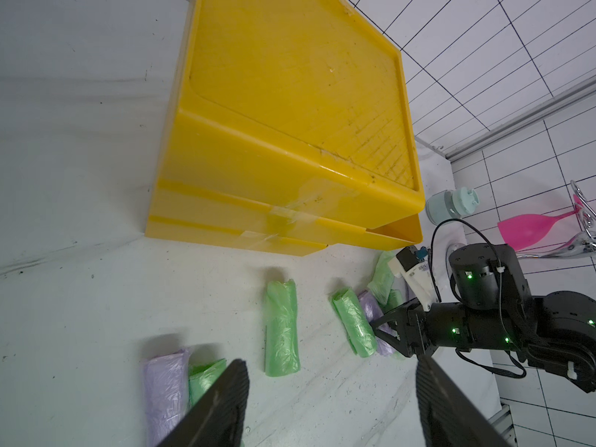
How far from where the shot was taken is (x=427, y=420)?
78 millimetres

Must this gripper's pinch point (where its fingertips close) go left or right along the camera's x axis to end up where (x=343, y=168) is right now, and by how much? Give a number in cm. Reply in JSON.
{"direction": "right", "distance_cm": 2.1}

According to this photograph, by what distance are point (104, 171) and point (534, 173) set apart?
0.95 meters

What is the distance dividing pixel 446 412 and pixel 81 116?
0.39 m

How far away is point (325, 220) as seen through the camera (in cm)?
24.1

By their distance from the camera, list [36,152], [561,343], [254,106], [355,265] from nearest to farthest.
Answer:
[254,106], [561,343], [36,152], [355,265]

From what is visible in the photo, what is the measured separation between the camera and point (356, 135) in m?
0.20

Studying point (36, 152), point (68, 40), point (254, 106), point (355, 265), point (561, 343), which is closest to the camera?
point (254, 106)

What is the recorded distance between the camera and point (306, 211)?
0.22m

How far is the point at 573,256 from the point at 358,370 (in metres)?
0.52

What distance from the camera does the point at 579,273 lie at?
0.53 m

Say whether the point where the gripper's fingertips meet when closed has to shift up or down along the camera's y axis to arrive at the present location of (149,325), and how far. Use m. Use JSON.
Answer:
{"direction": "down", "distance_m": 0.049}

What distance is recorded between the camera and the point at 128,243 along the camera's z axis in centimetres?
29.1

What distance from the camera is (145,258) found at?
0.964 ft

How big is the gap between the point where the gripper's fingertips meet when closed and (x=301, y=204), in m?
0.13

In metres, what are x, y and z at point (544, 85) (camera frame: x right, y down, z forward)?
(0.635, -0.333, 0.578)

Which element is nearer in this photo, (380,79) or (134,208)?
(380,79)

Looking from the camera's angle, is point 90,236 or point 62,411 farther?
point 90,236

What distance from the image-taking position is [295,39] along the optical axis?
7.34 inches

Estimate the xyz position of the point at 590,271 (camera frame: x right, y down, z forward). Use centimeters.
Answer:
(68.8, 10.6, 51.4)

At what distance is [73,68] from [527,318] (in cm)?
56.3

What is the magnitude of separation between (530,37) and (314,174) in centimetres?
66.4

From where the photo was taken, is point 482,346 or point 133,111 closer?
point 482,346

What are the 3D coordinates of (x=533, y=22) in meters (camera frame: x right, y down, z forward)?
(0.469, -0.375, 0.449)

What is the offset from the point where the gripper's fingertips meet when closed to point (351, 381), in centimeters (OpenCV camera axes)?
(7.6, 18.2, 29.4)

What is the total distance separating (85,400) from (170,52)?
1.291 feet

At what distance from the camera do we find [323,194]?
0.618 ft
